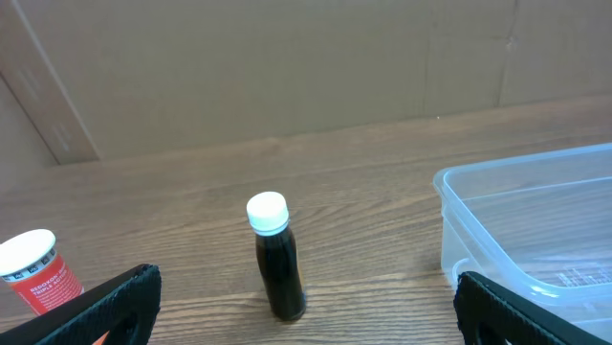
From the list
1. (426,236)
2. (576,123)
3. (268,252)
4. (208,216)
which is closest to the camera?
(268,252)

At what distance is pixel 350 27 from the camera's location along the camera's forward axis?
0.52 metres

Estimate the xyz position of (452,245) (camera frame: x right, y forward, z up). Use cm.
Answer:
(12.2, 26.0, -6.1)

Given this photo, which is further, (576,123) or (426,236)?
(576,123)

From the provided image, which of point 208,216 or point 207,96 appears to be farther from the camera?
point 207,96

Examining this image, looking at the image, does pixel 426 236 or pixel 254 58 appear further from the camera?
pixel 254 58

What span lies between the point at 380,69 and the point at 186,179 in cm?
38.9

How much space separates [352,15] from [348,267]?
0.41m

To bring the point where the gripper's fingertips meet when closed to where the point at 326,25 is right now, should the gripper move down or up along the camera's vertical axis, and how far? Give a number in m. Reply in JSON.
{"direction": "up", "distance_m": 0.281}

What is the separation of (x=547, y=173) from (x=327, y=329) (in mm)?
236

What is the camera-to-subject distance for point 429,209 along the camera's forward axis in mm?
374

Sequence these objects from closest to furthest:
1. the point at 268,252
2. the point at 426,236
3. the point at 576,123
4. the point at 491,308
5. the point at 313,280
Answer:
the point at 491,308 → the point at 268,252 → the point at 313,280 → the point at 426,236 → the point at 576,123

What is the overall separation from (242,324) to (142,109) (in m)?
0.49

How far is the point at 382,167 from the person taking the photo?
471mm

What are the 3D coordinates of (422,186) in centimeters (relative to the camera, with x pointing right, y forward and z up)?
(15.3, 41.6, -1.8)

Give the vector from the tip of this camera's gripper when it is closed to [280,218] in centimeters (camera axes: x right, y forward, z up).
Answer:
(-1.9, 13.2, 0.1)

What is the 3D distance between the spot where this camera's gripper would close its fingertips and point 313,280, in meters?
0.22

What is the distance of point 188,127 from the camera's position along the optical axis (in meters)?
0.61

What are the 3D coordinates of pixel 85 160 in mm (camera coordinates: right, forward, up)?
(-469, 650, 27)

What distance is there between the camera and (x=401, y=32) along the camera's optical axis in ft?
1.73

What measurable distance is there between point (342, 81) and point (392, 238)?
332 mm

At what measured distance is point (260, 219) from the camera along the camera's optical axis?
0.735 feet

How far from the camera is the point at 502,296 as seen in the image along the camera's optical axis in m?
0.07

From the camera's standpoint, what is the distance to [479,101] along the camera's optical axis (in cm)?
59.6

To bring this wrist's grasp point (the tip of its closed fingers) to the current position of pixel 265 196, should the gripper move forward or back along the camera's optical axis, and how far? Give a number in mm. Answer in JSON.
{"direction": "forward", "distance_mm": 146}

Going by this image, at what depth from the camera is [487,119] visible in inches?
22.27

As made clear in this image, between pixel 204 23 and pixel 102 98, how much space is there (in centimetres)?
24.9
